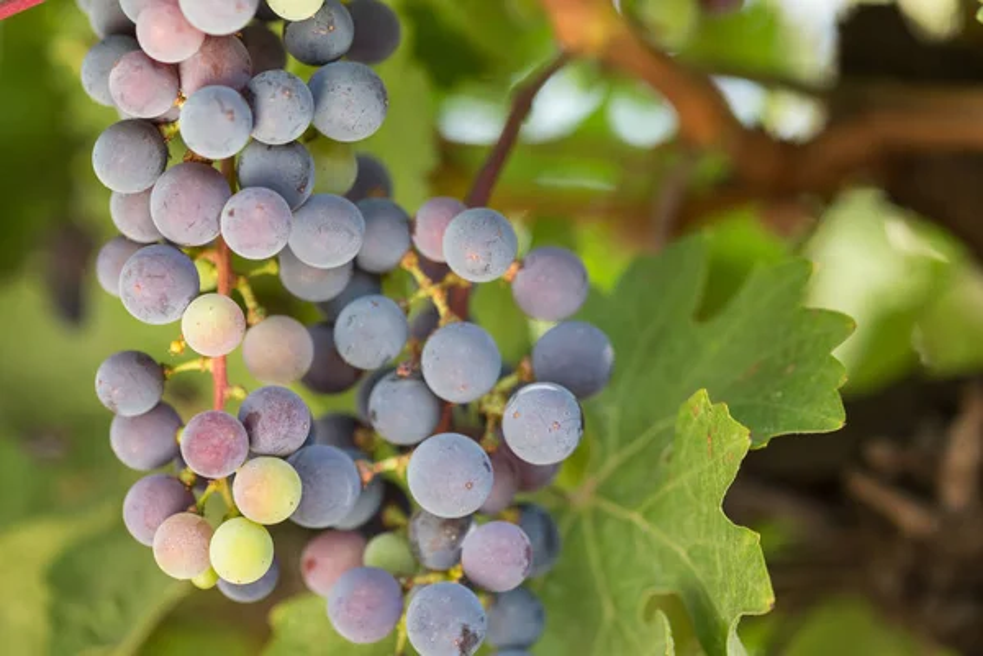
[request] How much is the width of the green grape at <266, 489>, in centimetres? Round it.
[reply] Probably around 1 centimetre.
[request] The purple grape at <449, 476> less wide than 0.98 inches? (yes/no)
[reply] Yes.
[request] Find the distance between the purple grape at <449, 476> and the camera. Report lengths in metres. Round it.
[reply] Roughly 0.29 metres from the viewpoint.
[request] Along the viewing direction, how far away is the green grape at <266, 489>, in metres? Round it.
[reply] The depth is 0.28 metres.
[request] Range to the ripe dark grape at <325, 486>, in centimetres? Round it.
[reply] Estimated at 29 centimetres.
